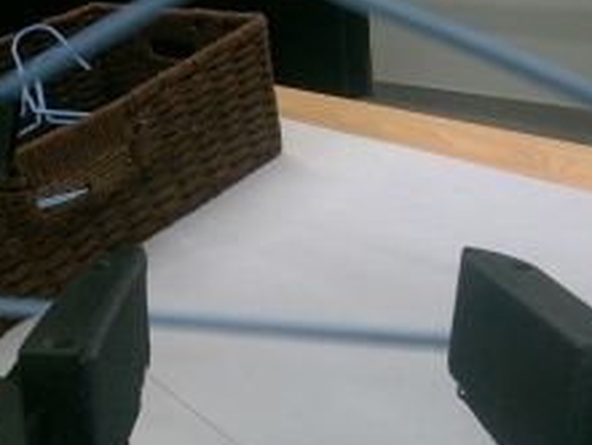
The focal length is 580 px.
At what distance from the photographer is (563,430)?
0.08 meters

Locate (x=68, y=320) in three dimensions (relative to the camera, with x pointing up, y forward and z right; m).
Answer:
(-0.013, 0.075, -0.031)

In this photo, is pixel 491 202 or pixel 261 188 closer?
pixel 491 202

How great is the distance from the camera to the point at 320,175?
0.49 metres

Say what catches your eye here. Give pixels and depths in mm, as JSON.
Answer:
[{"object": "basket", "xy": [124, 130], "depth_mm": 401}]

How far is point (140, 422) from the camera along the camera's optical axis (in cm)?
30.5

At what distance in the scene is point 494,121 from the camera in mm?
1838

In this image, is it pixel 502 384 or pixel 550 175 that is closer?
pixel 502 384

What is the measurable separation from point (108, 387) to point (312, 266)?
1.061 feet

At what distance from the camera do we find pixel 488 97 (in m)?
1.89

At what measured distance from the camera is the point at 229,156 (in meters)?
0.49

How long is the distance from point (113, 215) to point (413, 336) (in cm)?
22.9

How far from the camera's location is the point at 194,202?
470mm

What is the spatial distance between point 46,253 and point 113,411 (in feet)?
1.12

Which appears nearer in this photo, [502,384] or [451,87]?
[502,384]

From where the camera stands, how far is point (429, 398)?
29.7cm

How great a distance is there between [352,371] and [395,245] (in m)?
0.12

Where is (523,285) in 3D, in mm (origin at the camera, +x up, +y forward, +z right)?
(-10, 90, 34)
